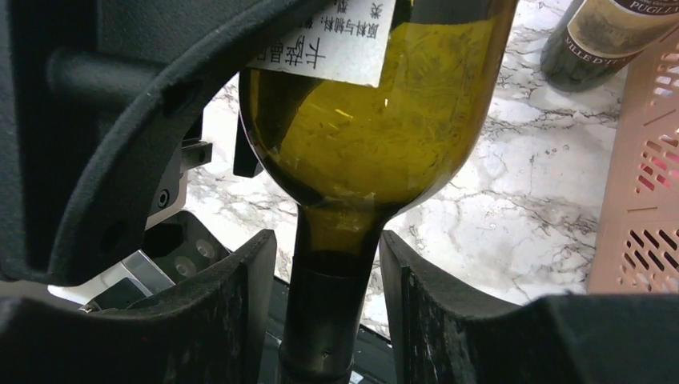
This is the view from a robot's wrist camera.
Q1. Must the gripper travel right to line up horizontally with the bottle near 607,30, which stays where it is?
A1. Yes.

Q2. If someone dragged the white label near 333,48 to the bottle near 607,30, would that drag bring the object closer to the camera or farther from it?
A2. farther

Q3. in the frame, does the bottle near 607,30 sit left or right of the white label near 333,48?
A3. right

